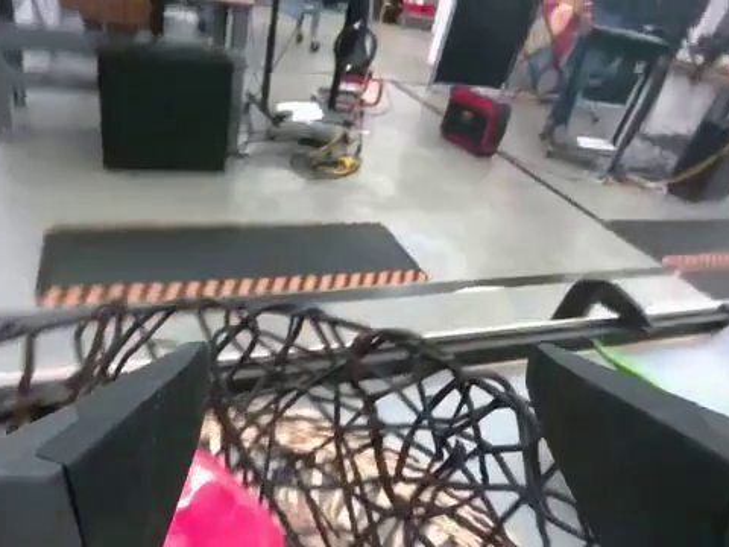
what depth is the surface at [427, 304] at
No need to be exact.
roughly 1.93 m
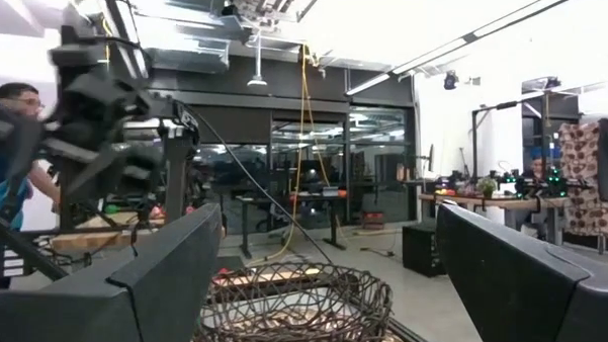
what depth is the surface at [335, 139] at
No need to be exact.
roughly 5.24 m
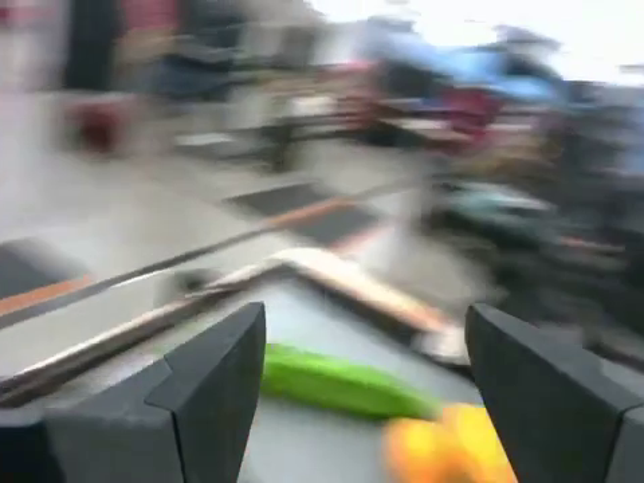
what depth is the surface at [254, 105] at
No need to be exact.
roughly 4.27 m
